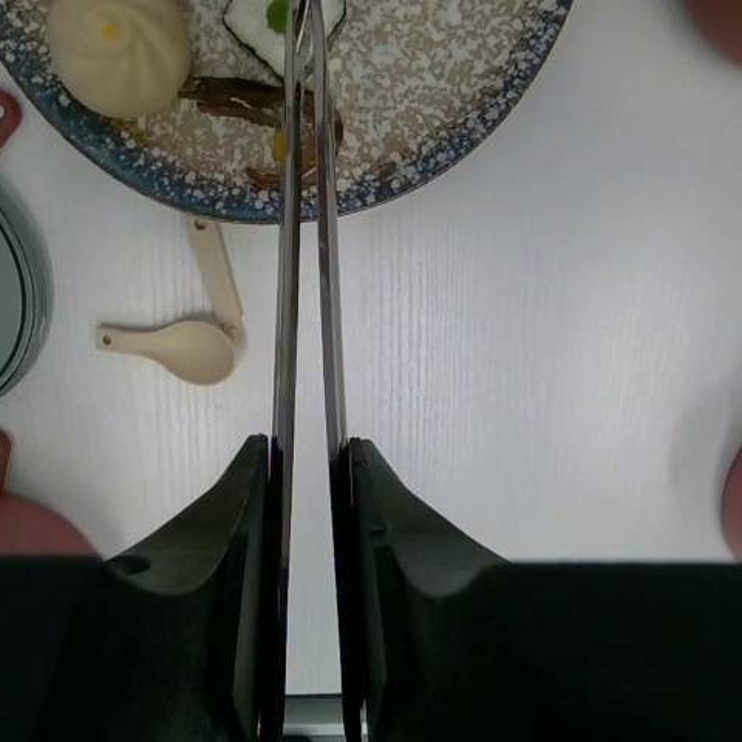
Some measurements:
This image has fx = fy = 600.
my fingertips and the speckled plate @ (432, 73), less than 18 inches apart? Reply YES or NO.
YES
